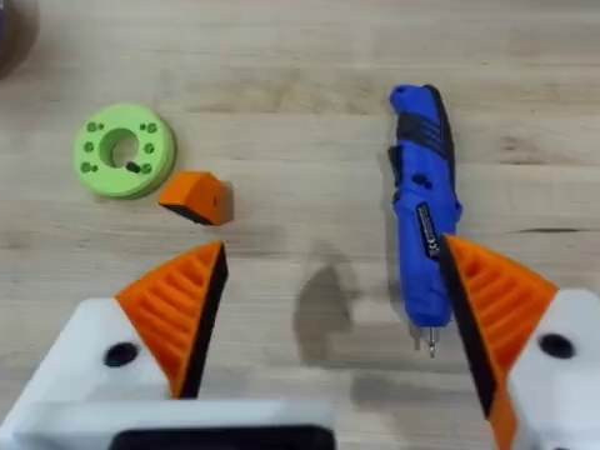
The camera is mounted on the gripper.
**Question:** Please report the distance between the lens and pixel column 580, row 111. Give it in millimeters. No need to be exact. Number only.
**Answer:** 395

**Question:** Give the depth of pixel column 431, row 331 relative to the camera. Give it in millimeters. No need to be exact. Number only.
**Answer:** 376

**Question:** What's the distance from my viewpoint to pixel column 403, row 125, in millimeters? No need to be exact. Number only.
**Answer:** 381

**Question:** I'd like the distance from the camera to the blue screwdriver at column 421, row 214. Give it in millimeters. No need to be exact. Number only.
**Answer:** 356

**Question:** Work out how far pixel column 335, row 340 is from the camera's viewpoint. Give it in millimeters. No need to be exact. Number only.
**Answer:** 390

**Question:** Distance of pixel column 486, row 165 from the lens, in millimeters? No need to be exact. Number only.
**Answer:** 398

